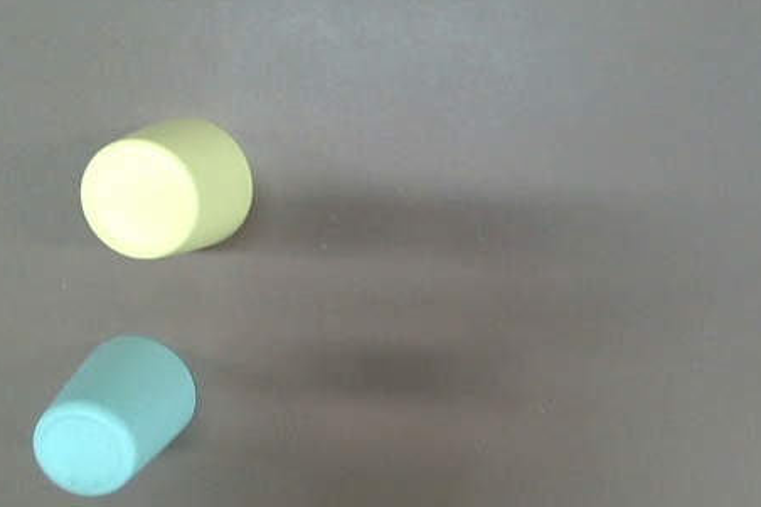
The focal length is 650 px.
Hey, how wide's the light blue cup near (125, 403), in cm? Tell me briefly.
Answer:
The light blue cup near (125, 403): about 6 cm.
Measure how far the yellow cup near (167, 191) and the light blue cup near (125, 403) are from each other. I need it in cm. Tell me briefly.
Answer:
Best guess: 12 cm.
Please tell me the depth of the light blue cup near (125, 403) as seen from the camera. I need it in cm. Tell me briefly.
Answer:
That's 35 cm.
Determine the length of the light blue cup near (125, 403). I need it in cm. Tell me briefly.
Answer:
It comes to about 10 cm.
